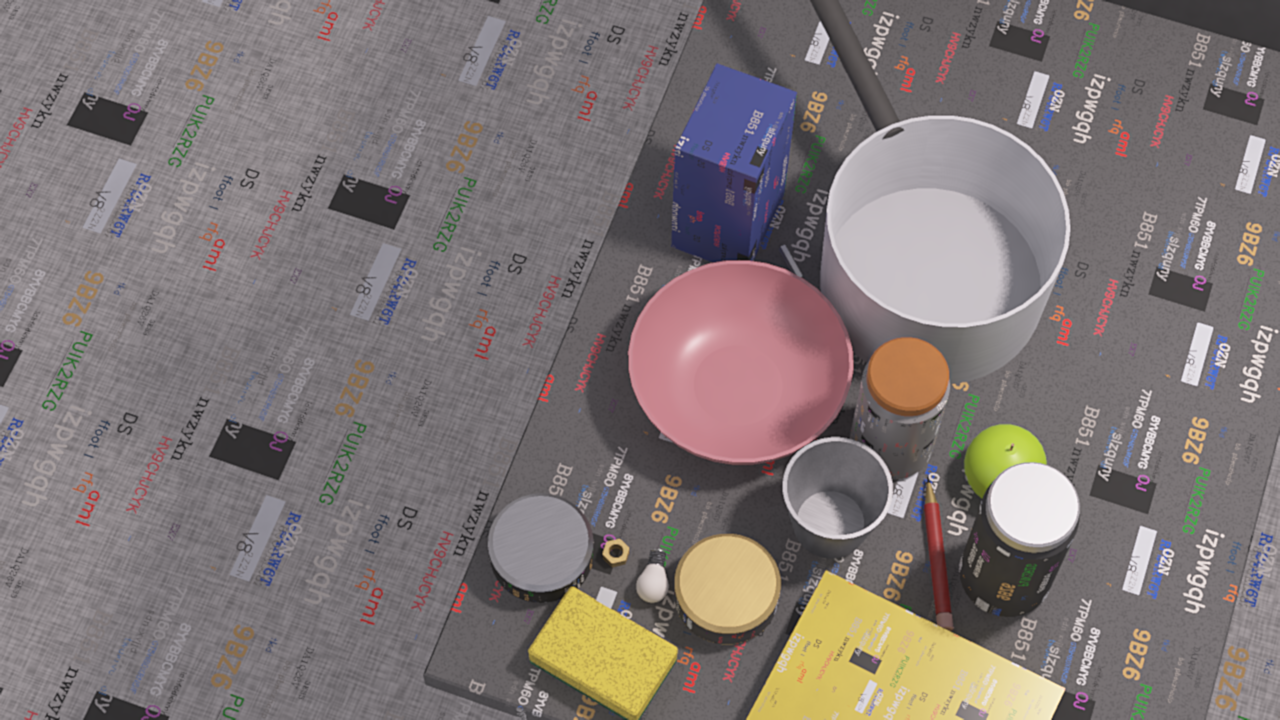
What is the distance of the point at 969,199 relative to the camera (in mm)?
2059

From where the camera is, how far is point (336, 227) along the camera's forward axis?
2.958m

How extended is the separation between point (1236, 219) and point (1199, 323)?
0.112m

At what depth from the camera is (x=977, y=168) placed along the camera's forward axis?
202.0 centimetres

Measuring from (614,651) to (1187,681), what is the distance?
0.460 meters

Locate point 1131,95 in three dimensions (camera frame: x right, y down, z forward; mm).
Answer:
(445, -239, 2112)

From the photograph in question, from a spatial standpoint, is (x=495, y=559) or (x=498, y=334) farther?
(x=498, y=334)

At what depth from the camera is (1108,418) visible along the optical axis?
1971 millimetres

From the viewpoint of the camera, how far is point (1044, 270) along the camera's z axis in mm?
2006

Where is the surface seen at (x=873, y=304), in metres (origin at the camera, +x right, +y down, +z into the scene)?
(0.190, -0.045, 1.896)

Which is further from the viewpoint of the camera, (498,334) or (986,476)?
(498,334)

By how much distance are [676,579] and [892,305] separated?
1.064 ft

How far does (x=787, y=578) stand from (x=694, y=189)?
330mm

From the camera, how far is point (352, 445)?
9.271 feet

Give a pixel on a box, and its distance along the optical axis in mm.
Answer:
[731,166], 1883 mm

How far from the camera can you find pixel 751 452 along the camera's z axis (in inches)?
76.19

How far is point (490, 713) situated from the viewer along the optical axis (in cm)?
267.9

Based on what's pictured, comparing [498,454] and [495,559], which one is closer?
[495,559]
